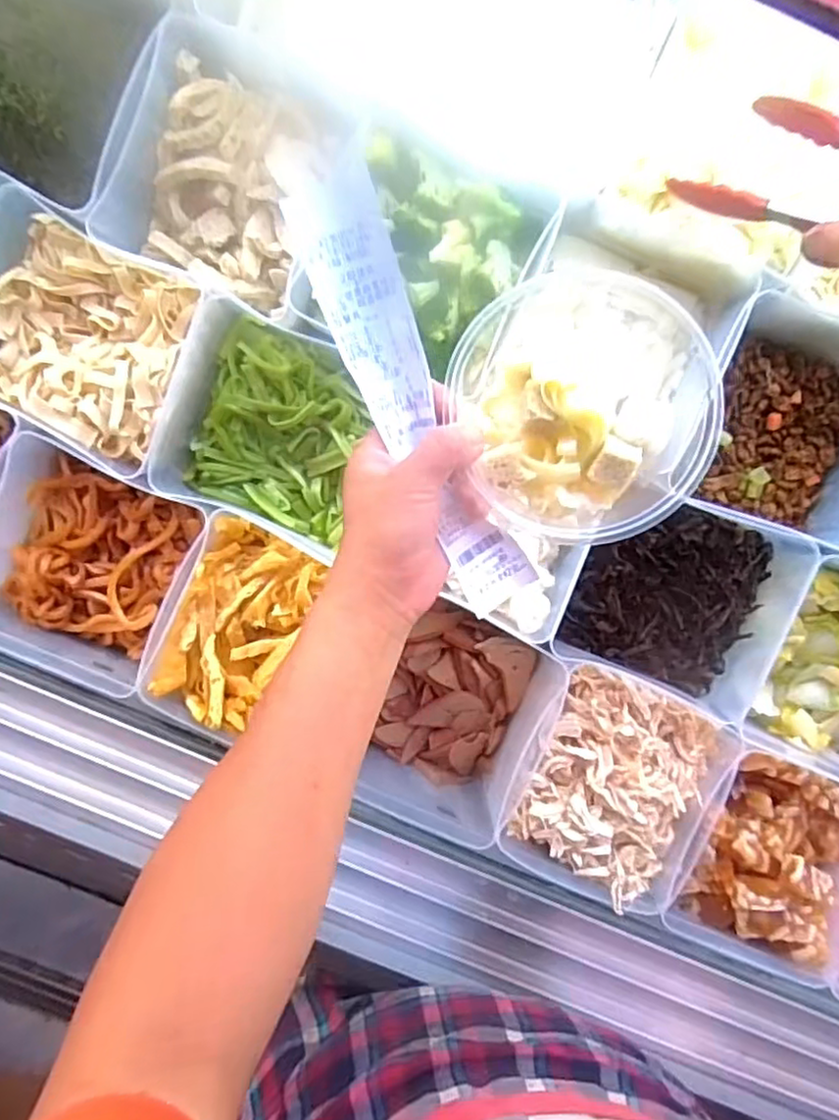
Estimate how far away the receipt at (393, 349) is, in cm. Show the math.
Endpoints: (299, 143), (496, 609)
Real size: about 32.0 cm
Size in the image = sqrt((496 - 299)^2 + (609 - 143)^2) = 506 px
Focal length: about 660 px
Depth = focal length * real size / size in the image = 660 * 32.0 / 506 = 41.7 cm
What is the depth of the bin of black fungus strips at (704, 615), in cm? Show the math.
Endpoints: (586, 559), (785, 638)
Real size: about 20.0 cm
Size in the image = sqrt((785 - 586)^2 + (638 - 559)^2) = 214 px
Depth = focal length * real size / size in the image = 660 * 20.0 / 214 = 61.7 cm
